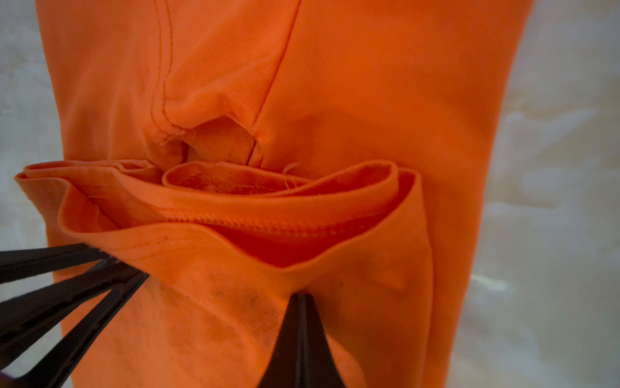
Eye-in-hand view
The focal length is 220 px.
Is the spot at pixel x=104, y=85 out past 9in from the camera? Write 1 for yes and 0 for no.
0

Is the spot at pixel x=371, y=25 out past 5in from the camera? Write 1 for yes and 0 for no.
0

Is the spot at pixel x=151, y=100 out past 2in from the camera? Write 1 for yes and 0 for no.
1

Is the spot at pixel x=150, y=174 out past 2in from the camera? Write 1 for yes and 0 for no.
1

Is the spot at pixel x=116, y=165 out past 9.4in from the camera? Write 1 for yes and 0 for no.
0

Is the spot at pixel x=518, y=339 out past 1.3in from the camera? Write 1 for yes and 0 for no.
1

